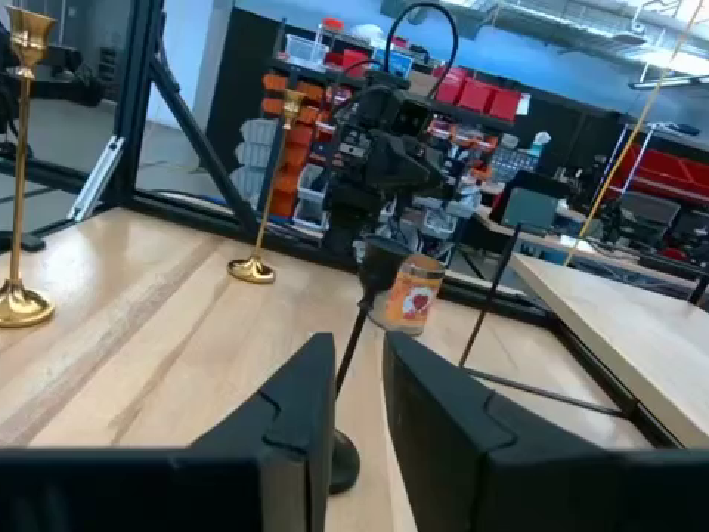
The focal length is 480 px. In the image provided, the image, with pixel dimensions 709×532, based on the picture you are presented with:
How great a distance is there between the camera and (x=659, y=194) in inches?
143.52

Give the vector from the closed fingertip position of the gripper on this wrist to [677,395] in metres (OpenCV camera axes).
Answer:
(0.168, 0.049, 0.154)

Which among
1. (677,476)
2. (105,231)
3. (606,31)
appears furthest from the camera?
(606,31)

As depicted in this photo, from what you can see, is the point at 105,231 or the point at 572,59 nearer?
the point at 105,231

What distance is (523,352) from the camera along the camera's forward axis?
0.67 m

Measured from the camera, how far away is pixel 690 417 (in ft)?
0.79

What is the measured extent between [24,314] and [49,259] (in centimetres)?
14.6

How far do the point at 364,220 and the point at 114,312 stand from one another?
40.9cm

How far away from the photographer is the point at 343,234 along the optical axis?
75.7cm

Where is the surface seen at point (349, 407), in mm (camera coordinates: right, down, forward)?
(-5, 125, 421)

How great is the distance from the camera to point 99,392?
0.34 meters

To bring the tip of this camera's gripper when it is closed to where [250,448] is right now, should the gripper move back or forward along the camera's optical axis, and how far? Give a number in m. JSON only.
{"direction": "back", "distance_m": 0.052}

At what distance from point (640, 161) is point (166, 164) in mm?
3599

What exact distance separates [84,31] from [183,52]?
37.29 inches

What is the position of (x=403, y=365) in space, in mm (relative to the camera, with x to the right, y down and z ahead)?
(9, 18, 88)

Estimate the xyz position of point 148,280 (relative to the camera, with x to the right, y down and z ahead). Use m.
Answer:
(-0.241, 0.016, 0.536)

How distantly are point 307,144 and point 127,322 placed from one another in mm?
2512

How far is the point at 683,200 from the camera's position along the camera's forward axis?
363.8 cm

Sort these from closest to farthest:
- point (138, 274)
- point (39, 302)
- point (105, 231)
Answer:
1. point (39, 302)
2. point (138, 274)
3. point (105, 231)

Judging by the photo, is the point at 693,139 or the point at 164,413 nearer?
the point at 164,413

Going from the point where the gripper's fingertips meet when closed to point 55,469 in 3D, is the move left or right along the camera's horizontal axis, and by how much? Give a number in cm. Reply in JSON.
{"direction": "left", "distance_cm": 2.3}

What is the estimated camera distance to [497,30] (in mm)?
4704

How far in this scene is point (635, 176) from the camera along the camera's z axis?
3626 millimetres

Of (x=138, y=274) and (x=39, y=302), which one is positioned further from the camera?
(x=138, y=274)

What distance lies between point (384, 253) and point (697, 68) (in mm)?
5493

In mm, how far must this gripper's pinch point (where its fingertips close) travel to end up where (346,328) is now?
466

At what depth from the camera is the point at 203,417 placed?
1.140 ft
